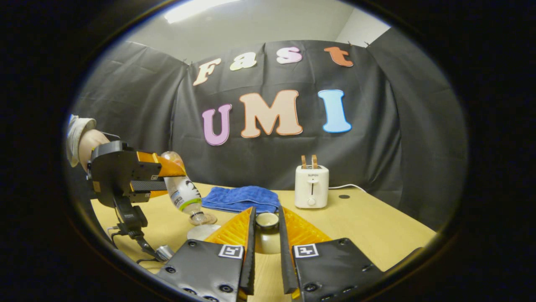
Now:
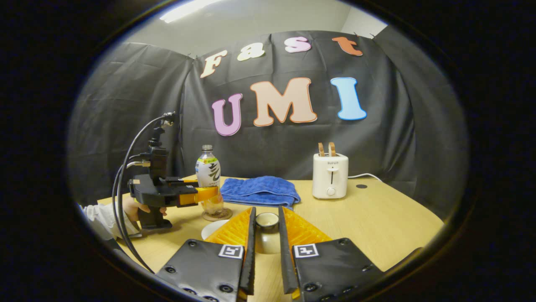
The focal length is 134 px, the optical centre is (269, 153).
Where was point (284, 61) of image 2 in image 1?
[275, 72]
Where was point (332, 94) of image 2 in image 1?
[319, 107]
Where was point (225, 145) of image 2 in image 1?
[213, 155]
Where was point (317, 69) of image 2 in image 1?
[305, 82]
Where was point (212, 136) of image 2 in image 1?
[201, 144]
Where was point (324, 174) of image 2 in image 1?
[305, 186]
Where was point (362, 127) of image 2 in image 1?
[347, 139]
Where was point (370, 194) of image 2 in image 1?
[352, 204]
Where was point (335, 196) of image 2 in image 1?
[315, 206]
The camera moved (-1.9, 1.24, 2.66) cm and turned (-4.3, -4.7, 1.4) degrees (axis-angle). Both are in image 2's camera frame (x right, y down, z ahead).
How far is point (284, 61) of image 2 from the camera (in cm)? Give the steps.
In image 1: (275, 72)
Lens distortion: too large to triangulate
Estimated depth ≈ 73.8 cm
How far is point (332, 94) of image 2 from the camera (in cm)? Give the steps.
In image 1: (319, 107)
Lens distortion: too large to triangulate
Estimated depth ≈ 63.8 cm
